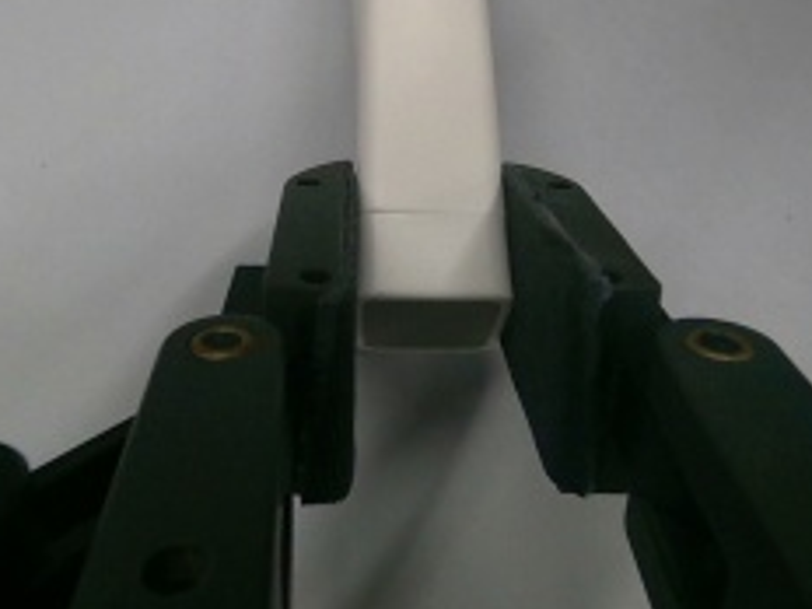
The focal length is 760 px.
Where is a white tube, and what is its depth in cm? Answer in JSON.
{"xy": [432, 260], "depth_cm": 9.1}
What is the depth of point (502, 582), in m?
0.10
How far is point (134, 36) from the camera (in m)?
0.14
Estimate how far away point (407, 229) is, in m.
0.09
